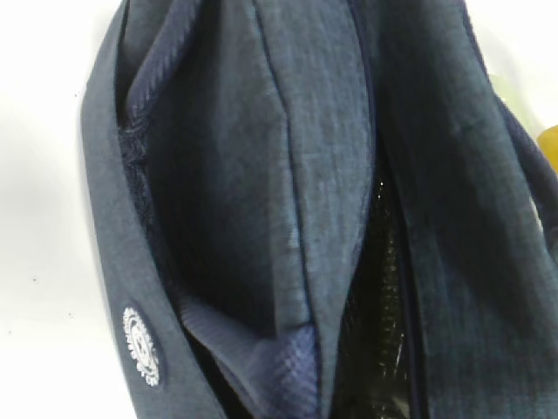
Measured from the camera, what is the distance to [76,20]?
294mm

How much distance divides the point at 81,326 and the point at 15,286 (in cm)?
4.5

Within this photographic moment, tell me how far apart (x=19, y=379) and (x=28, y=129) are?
0.153 metres

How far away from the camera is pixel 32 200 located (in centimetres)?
27.3

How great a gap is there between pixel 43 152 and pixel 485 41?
40.4 cm

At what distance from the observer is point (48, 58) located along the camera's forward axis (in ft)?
0.946

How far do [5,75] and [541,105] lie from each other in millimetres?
459

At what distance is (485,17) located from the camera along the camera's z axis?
0.432 meters

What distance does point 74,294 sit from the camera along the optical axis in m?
0.271

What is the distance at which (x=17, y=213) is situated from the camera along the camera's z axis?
0.269 meters

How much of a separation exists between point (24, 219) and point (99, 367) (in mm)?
103

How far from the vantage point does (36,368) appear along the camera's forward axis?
257 mm

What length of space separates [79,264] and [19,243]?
37 mm

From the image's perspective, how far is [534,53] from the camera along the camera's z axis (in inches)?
17.17

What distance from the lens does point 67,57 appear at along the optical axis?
289 millimetres

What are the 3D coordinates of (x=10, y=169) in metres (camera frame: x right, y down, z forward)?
(-0.168, -0.016, 0.272)

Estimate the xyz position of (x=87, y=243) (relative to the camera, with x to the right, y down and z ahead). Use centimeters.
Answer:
(-12.3, 3.1, 27.8)

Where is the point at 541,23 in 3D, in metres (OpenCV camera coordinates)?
(0.273, -0.179, 0.450)
